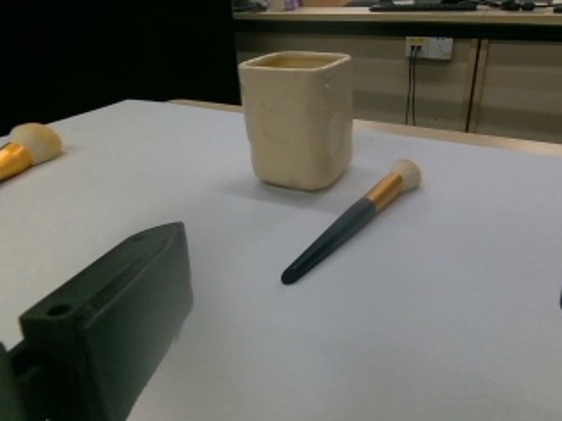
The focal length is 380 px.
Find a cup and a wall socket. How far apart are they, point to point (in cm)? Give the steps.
Cup: pixel (295, 83), depth ≈ 29.4 cm
Wall socket: pixel (434, 48), depth ≈ 141.4 cm
Gap across the image ≈ 63.4 cm
Depth gap = 141.4 - 29.4 = 112.0 cm
Distance = √(gap across the image² + depth gap²) = √(63.4² + 112.0²) = 128.7 cm
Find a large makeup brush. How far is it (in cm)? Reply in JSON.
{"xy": [401, 179], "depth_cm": 33.1}
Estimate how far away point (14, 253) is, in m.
0.283
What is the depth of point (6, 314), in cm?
22.9
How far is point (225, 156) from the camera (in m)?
0.426
